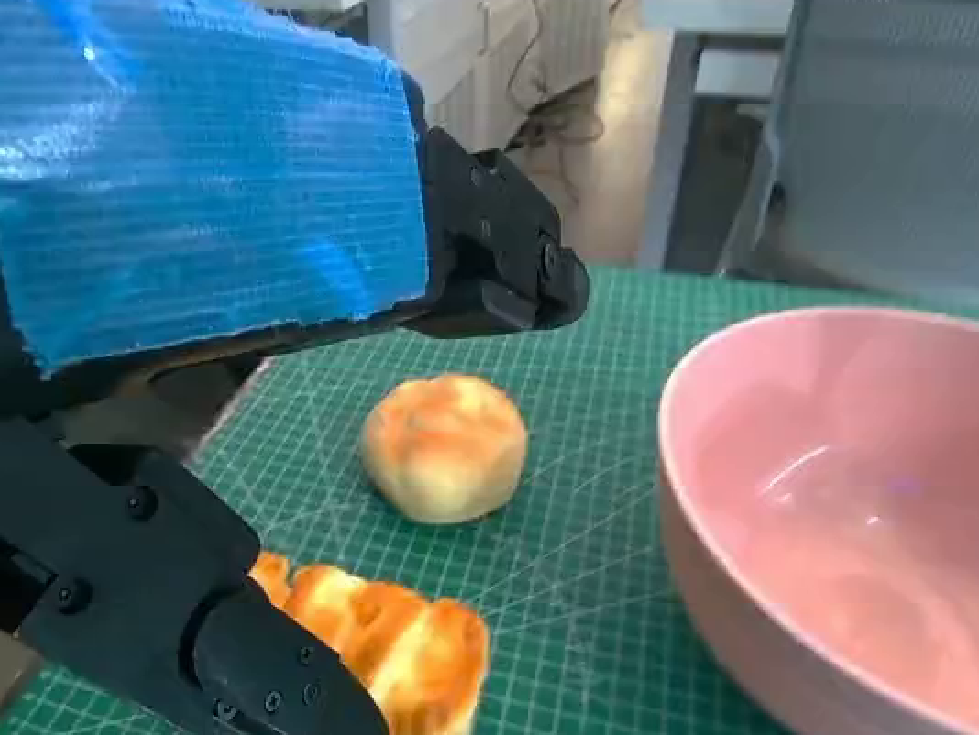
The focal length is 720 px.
From the lens, the pink bowl is about 0.316 m away.
A string stretched from the pink bowl at pixel column 844, row 537 to the round bun at pixel column 444, row 444 would measure 0.182 m.
From the lens, the round bun is about 0.315 m away.
The round bun measures 0.078 m across.
